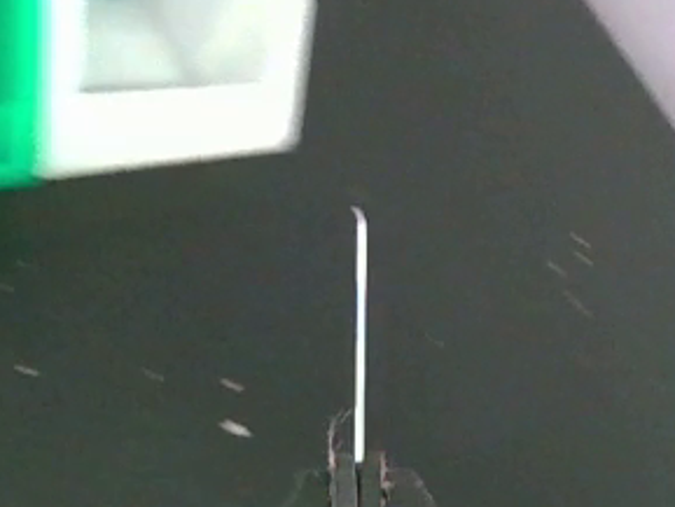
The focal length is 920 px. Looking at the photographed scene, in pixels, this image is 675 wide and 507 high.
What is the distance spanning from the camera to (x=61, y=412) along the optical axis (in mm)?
313

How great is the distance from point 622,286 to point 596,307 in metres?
0.035

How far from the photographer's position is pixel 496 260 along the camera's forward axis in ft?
1.609

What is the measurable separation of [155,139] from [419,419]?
16.3cm

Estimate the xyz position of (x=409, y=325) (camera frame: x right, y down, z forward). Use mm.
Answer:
(34, 33, 428)

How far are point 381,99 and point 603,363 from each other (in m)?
0.188

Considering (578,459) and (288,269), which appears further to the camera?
(578,459)

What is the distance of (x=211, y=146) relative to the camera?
37.8 cm

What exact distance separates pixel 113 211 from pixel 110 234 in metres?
0.012

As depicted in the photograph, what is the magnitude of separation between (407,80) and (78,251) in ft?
0.840

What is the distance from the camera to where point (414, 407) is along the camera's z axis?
0.403m

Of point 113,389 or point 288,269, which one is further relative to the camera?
point 288,269

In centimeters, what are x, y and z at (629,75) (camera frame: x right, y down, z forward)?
(23.3, -14.2, 72.0)

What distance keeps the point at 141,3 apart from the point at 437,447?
0.812 feet

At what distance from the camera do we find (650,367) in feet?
1.702

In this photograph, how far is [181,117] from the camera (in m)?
0.362

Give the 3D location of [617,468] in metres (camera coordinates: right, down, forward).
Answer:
(0.139, 0.106, 0.457)

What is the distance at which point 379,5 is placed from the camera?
0.566m

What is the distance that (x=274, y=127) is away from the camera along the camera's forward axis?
399mm

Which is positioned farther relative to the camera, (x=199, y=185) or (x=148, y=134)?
(x=199, y=185)

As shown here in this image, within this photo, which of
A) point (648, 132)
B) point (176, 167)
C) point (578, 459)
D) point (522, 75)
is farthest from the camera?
point (648, 132)

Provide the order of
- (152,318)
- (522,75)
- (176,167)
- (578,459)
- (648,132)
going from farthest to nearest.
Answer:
(648,132) → (522,75) → (578,459) → (176,167) → (152,318)

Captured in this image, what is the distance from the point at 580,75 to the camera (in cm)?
67.1
